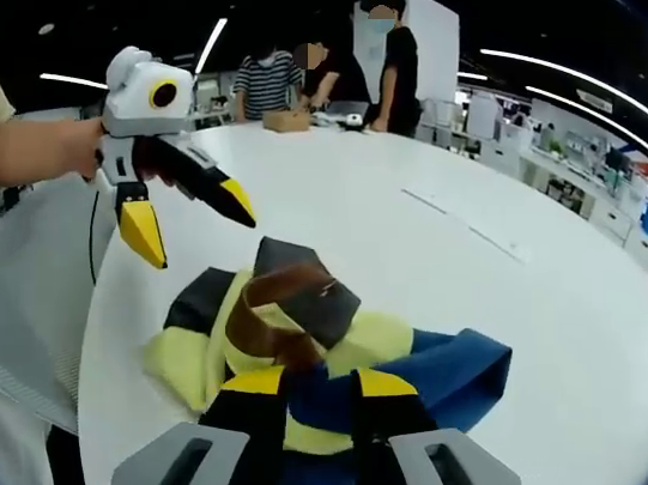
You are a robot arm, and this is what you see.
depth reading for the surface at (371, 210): 16 inches
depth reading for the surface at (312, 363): 5 inches
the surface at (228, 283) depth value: 9 inches
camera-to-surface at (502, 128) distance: 67 inches
